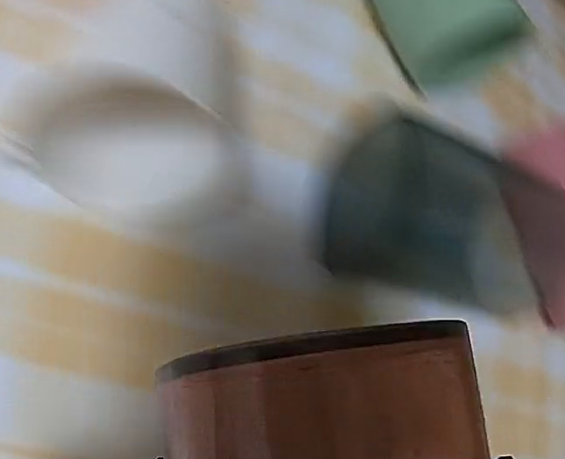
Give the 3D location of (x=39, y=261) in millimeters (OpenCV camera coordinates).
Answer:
(-78, 8, 161)

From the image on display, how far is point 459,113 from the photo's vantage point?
0.30m

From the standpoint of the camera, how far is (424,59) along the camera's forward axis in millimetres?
246

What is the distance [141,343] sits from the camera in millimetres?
169

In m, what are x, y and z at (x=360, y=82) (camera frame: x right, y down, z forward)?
(0.037, -0.074, 0.261)

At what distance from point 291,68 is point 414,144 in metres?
0.09

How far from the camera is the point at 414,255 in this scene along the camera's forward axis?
0.18 metres

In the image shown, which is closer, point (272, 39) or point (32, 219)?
point (32, 219)

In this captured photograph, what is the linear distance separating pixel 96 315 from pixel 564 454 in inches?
10.06

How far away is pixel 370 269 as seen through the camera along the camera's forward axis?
0.600 feet

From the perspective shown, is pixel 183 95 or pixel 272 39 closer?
pixel 183 95

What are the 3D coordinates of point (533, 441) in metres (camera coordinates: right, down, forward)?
(0.132, 0.108, 0.245)

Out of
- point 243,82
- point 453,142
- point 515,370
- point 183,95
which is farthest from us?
point 515,370

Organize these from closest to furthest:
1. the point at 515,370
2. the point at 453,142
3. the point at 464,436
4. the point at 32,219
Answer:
the point at 464,436
the point at 32,219
the point at 453,142
the point at 515,370

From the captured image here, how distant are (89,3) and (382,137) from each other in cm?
13.2

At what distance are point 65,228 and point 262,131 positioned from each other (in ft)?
0.30

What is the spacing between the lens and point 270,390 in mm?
82

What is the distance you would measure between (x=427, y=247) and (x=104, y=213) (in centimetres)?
10.9

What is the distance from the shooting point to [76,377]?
0.15m

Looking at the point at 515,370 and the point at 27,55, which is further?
the point at 515,370

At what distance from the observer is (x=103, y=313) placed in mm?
166

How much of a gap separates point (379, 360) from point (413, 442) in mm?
15

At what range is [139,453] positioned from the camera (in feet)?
0.51
